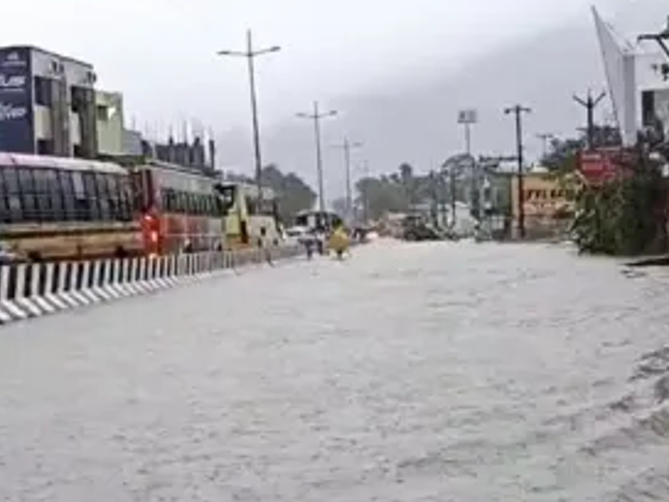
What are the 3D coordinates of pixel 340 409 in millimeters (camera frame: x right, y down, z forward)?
(41, 1059, 11680)

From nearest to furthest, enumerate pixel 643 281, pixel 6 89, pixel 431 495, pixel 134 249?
pixel 431 495 < pixel 643 281 < pixel 134 249 < pixel 6 89

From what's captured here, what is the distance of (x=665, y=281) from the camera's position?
3067 centimetres

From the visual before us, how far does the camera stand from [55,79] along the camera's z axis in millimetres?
69277

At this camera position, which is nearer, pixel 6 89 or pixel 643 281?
pixel 643 281

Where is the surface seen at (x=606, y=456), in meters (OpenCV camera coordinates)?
(1.41, 1.07, 9.07)

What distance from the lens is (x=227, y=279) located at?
45289mm

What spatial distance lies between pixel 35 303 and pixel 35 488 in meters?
18.9

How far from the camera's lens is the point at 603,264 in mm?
44250

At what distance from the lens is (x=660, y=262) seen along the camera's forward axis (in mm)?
44456

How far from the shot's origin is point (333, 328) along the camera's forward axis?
20.3 m

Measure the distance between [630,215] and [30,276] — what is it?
28.7 metres

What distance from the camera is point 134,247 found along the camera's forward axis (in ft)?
148

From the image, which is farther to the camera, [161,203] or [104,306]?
[161,203]

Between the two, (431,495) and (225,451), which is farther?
(225,451)

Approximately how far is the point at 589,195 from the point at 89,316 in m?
33.5

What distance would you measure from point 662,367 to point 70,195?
27.6m

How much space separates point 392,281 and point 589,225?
22.1m

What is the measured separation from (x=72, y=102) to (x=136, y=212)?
26730 mm

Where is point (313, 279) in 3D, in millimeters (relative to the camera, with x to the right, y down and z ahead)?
(-481, 654, 40467)

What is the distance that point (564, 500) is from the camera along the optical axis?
25.6 feet

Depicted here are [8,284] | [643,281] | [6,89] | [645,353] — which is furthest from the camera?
[6,89]

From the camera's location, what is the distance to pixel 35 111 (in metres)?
66.1
